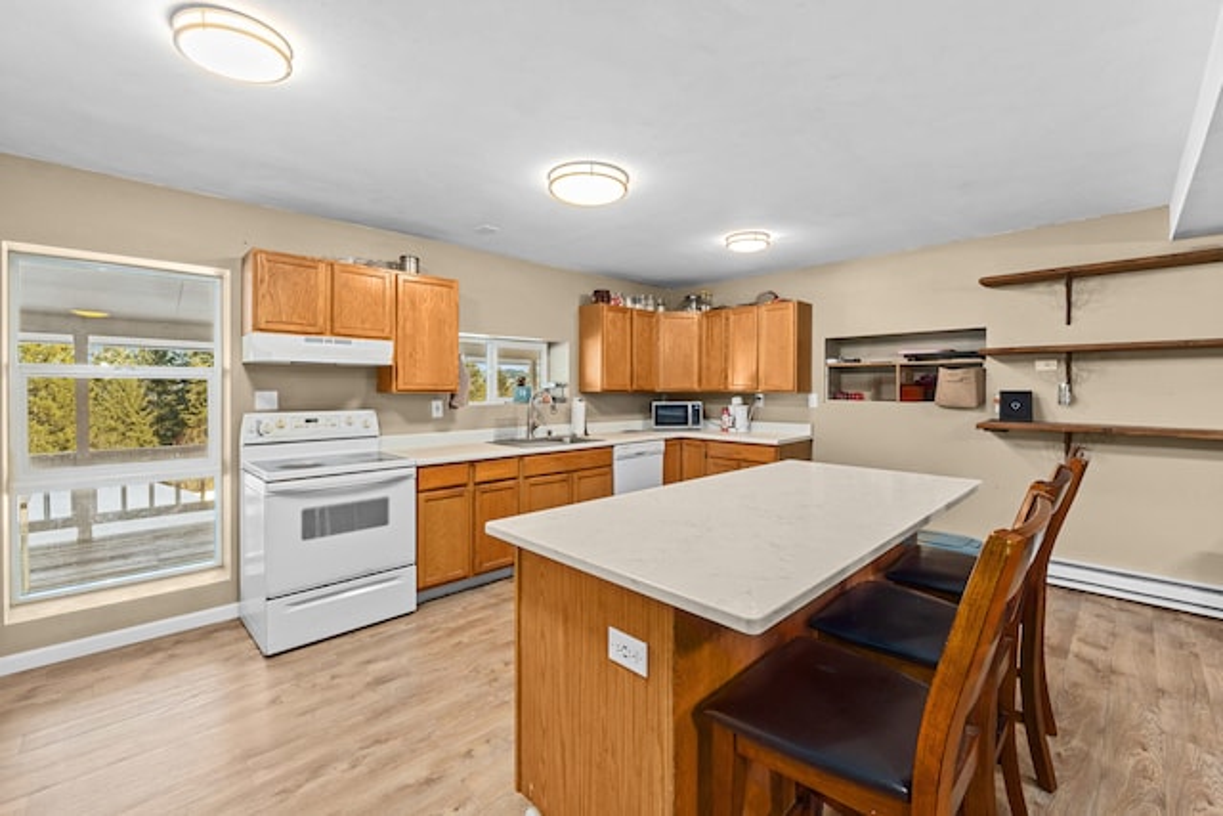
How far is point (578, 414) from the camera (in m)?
4.961
